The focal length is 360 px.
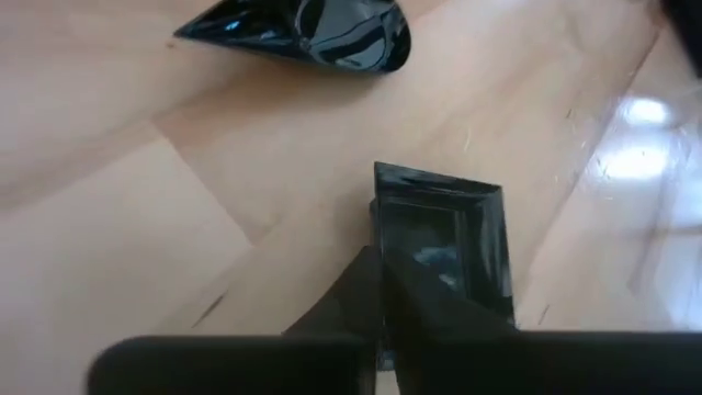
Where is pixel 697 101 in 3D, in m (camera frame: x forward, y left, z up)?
(0.353, -0.349, 0.098)

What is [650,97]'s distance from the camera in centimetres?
29.3

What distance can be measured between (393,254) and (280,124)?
0.184 feet

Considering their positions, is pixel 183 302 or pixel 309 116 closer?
pixel 183 302

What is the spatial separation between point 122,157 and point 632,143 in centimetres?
31.4

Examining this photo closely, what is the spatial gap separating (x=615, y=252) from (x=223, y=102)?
234 millimetres

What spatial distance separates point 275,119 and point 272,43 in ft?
0.085

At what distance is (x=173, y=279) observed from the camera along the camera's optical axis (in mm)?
93

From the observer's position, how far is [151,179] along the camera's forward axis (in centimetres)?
9.5

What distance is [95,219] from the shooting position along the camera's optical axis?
0.284ft

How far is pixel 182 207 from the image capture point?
3.83 inches

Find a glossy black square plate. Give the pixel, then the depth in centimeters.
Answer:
(452, 244), 12.3 centimeters

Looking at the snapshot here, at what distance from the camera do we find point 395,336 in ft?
0.283

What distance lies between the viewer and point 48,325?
7.9 cm

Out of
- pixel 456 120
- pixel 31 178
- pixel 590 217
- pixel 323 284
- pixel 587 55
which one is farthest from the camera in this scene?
pixel 587 55

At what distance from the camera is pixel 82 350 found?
0.081 meters

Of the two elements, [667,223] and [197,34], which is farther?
[667,223]

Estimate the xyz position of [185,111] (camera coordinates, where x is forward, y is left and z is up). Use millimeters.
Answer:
(103, 47, 26)
